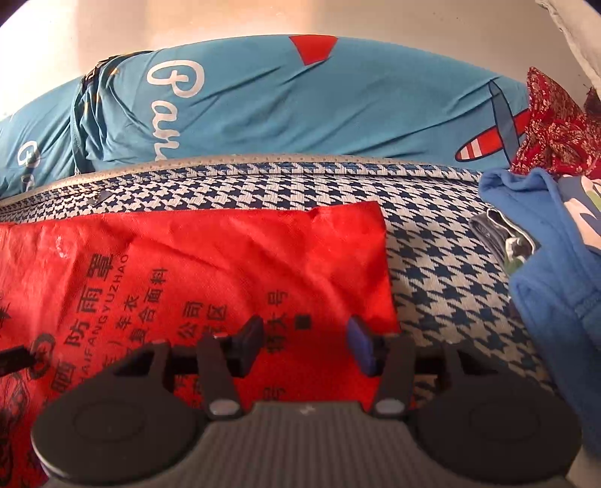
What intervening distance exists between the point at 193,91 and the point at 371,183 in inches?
9.69

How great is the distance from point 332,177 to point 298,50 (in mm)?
170

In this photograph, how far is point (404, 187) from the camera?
299 mm

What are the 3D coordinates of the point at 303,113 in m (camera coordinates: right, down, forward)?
(-0.004, -0.176, 0.305)

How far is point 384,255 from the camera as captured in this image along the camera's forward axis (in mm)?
190

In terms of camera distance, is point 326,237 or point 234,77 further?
point 234,77

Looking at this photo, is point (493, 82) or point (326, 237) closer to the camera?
point (326, 237)

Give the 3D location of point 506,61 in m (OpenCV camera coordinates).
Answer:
(0.359, -0.357, 0.308)

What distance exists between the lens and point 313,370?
0.142 m

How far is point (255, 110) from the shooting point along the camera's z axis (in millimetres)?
299

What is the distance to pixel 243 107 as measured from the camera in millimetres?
296

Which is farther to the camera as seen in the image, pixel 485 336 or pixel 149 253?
pixel 149 253

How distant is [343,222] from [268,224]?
56 millimetres

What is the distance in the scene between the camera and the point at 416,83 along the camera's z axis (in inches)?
11.52

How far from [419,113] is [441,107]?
3.6cm

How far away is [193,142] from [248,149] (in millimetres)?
72

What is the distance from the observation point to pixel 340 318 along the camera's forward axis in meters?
0.164

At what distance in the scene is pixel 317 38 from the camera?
10.76 inches

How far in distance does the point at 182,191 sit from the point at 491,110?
435 mm

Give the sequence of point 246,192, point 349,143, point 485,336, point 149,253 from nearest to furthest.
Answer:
1. point 485,336
2. point 149,253
3. point 246,192
4. point 349,143

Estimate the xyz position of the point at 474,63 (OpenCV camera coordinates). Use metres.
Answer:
(0.284, -0.333, 0.323)

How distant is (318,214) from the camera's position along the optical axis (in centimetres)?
21.5

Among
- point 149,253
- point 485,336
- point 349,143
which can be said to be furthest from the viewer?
point 349,143
